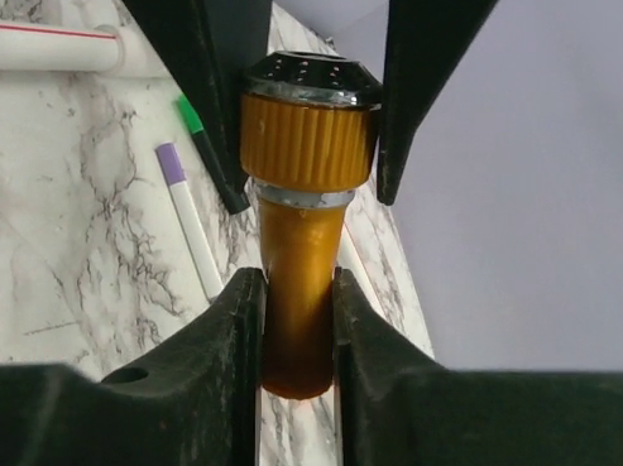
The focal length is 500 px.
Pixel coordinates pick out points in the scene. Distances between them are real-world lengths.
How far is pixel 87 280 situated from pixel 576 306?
1.983ft

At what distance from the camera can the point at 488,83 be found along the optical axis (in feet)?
2.365

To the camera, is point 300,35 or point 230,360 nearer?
point 230,360

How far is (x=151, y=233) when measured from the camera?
330mm

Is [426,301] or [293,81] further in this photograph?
[426,301]

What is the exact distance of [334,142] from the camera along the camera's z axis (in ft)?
0.378

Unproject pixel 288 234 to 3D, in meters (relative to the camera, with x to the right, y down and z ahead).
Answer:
(-0.006, 0.000, 0.125)

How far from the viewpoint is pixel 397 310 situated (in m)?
0.662

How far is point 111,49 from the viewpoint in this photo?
31.3 centimetres

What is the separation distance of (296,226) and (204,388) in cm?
6.3

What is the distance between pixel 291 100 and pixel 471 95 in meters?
0.692

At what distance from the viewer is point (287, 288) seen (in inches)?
5.01

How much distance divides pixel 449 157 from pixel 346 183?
2.175 feet

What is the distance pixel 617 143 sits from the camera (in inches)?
24.82

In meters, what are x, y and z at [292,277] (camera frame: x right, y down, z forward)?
(-0.005, 0.011, 0.127)

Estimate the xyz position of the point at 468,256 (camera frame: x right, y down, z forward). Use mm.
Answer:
(229, 35, 723)

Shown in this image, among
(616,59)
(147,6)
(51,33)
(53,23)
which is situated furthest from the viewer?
(616,59)

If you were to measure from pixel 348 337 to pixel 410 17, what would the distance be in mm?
64

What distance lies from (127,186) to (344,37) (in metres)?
0.634

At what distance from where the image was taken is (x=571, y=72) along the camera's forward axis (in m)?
0.663

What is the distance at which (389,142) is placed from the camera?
122mm

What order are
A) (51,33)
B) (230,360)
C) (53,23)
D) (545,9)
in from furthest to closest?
(545,9), (53,23), (51,33), (230,360)

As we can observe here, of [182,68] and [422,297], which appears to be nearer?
[182,68]
